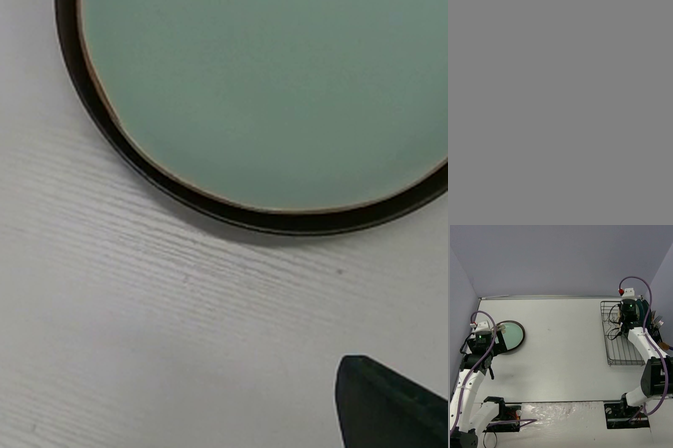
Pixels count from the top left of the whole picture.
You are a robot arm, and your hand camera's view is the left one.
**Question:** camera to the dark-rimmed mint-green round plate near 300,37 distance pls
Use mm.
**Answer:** Somewhere near 319 millimeters.

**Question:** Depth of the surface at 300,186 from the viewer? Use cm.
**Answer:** 31.2 centimeters from the camera.

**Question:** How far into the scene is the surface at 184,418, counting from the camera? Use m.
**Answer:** 0.311 meters.

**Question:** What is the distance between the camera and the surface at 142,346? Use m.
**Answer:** Close to 0.315 meters.

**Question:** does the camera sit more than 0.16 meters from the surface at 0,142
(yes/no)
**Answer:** yes

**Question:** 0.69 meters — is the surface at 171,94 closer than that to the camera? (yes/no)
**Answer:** yes

